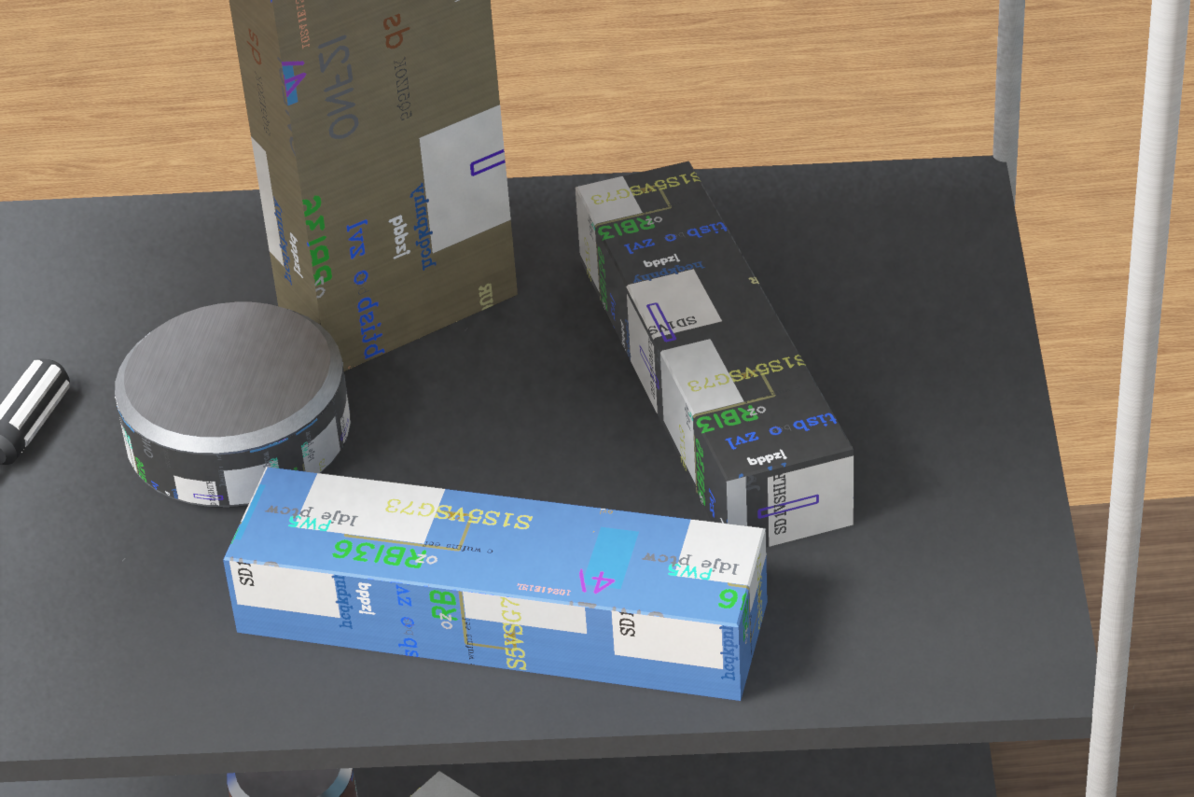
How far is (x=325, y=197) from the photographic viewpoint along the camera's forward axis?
109.5 centimetres

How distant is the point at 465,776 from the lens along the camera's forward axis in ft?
4.645

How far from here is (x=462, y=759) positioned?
3.308 feet

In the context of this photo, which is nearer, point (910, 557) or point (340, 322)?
point (910, 557)

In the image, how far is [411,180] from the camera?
1.115 m

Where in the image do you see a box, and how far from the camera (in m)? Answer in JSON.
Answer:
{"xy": [500, 581], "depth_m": 1.006}

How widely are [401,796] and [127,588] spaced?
14.56 inches

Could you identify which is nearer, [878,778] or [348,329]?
[348,329]

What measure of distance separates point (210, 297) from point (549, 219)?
142 mm

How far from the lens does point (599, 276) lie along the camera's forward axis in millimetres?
1165

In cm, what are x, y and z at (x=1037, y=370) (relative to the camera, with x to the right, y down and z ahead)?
(16.8, -1.0, 112.9)

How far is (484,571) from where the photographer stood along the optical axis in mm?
1010

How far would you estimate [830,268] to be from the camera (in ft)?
3.879

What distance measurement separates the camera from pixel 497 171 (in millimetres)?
1136

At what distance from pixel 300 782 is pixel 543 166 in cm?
210.7

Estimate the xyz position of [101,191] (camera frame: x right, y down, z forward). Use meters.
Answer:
(-0.554, -0.231, 3.313)

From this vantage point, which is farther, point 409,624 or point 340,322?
point 340,322

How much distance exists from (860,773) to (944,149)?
1.954 metres
